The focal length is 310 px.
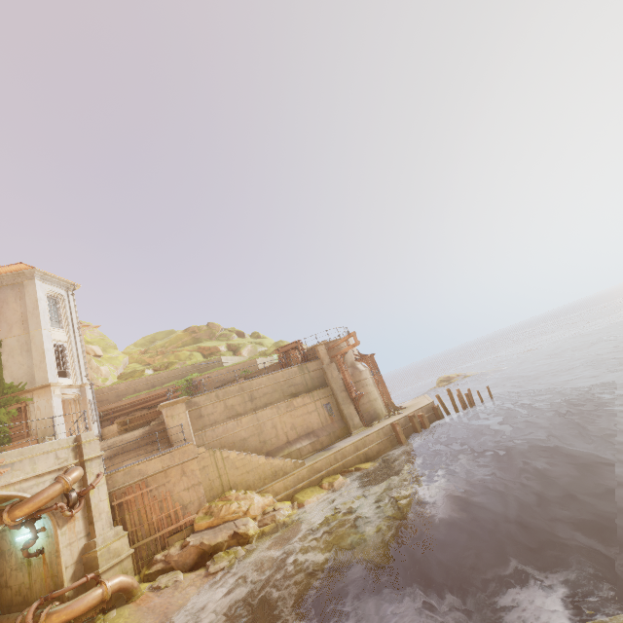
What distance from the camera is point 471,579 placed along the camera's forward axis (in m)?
8.02

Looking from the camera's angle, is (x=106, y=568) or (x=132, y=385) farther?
(x=132, y=385)

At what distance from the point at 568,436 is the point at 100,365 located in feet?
114

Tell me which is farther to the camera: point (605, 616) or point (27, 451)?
point (27, 451)

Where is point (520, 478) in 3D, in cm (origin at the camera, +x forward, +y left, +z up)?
(1239, -831, -664)

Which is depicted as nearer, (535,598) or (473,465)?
(535,598)

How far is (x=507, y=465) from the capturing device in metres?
13.9

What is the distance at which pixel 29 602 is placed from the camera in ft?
37.9

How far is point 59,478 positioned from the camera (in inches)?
443

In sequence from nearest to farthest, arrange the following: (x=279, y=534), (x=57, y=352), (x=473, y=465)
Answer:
(x=279, y=534) < (x=473, y=465) < (x=57, y=352)

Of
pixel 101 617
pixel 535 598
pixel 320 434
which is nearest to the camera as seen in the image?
pixel 535 598

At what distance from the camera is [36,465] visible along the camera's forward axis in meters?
11.5

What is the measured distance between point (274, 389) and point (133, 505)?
10.0 m

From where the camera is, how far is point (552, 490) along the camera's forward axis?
10.8 meters

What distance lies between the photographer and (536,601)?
680 cm

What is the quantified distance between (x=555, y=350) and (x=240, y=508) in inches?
1914

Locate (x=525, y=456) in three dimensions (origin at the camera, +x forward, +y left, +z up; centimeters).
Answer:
(1423, -976, -661)

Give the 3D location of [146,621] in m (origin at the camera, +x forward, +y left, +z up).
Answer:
(10.27, 5.44, -10.22)

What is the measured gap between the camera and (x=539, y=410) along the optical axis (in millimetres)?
20109

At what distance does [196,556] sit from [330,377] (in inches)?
523

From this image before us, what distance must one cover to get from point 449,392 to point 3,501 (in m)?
24.6

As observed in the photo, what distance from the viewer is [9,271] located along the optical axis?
21719 mm

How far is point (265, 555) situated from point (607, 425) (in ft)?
52.5
